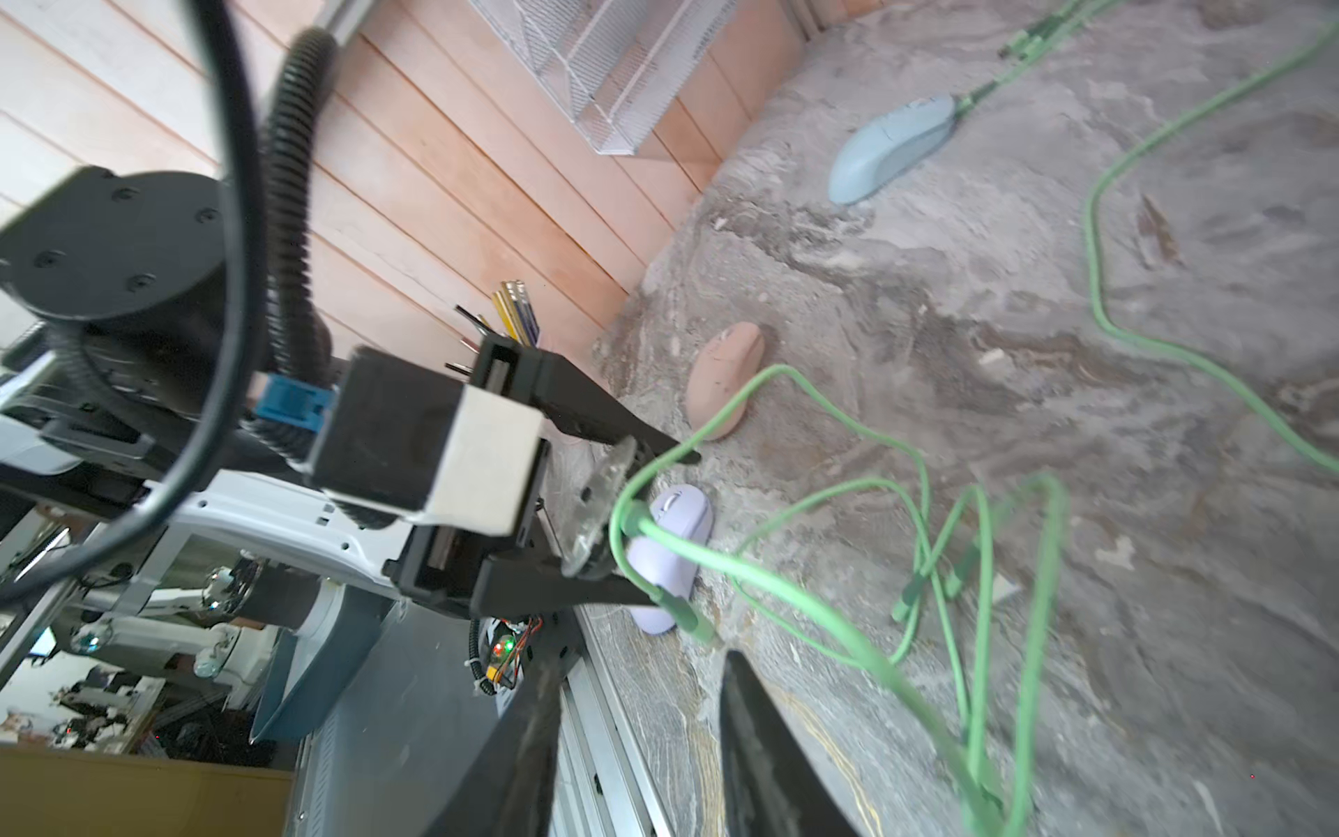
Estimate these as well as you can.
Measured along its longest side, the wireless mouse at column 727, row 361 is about 92 mm.
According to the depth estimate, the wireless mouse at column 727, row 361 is 408 mm from the camera.
